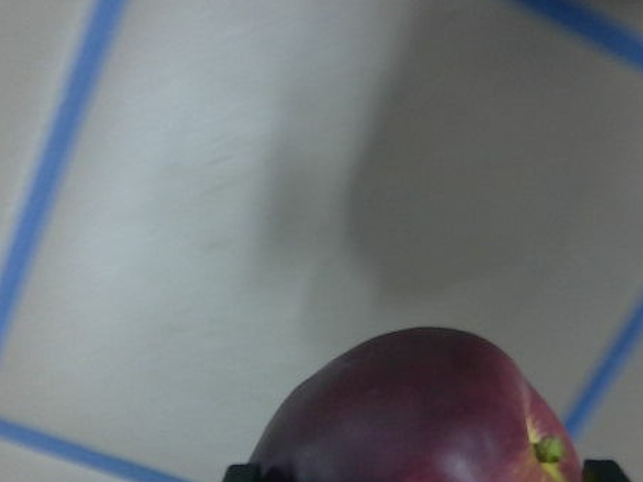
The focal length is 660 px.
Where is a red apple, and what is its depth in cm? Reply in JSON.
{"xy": [423, 471], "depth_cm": 13.4}
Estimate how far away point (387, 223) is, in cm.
25.5
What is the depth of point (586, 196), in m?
0.257
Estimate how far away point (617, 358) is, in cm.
28.1
